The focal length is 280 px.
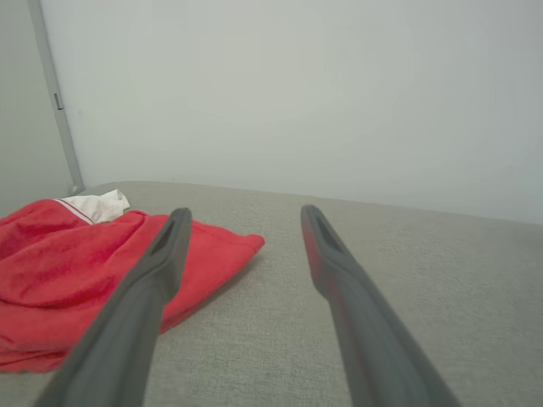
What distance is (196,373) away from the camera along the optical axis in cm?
20.3

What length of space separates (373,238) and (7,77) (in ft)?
2.327

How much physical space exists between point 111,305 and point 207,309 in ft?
0.651

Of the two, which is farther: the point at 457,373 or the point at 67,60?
the point at 67,60

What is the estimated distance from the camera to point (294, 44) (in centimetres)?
53.0

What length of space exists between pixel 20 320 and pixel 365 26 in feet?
2.086

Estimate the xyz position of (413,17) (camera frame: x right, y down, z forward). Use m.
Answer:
(0.260, -0.341, 0.496)

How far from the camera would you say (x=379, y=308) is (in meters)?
0.065

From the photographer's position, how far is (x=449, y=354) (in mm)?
233

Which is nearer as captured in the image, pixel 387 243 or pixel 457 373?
pixel 457 373

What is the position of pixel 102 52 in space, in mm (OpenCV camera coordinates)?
(-362, -323, 558)

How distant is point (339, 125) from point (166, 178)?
43.2cm

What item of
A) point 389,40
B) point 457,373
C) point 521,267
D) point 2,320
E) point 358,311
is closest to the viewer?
point 358,311

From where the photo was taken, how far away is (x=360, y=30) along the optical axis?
512 mm

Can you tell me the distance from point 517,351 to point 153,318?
31.3 centimetres

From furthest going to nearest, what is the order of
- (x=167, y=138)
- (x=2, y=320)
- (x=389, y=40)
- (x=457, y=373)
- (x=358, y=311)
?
(x=167, y=138) > (x=389, y=40) > (x=457, y=373) > (x=2, y=320) > (x=358, y=311)

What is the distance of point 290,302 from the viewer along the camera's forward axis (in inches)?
10.48

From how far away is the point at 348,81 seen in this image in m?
0.552

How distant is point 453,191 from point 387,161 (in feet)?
0.558

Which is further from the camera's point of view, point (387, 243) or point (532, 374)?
point (387, 243)

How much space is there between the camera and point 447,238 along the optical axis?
0.391 meters

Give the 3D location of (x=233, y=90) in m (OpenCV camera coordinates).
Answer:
(-0.081, -0.240, 0.577)

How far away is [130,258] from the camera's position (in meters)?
0.249
